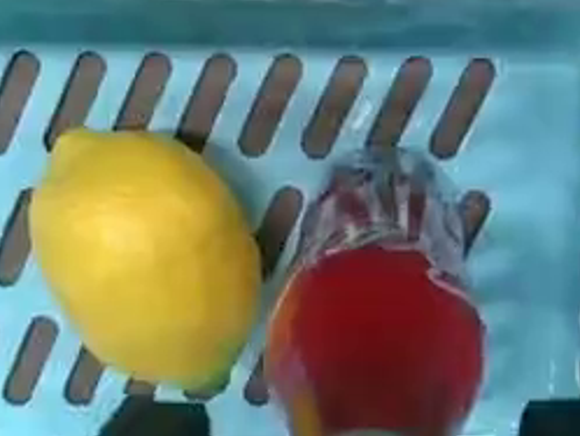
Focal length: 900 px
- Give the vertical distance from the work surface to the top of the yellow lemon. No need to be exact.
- roughly 59 millimeters
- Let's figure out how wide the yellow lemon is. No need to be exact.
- roughly 73 millimeters
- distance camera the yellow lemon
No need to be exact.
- roughly 259 millimeters
